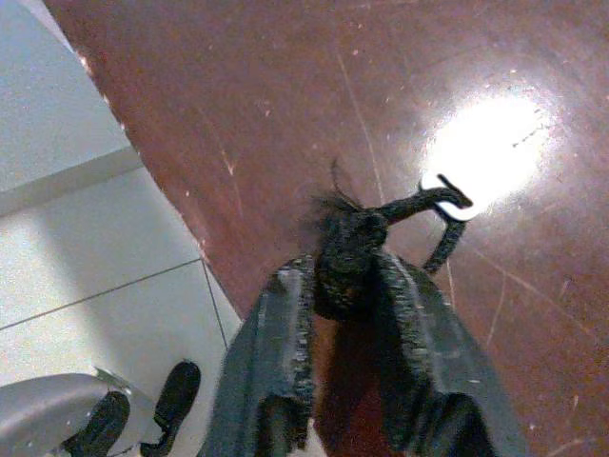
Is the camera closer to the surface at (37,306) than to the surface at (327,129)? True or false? False
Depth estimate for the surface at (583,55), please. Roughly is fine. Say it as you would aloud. Fourteen centimetres
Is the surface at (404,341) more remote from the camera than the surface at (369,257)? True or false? False
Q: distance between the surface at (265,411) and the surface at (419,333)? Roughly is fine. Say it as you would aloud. Three centimetres
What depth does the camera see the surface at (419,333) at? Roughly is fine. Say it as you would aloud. Seven centimetres
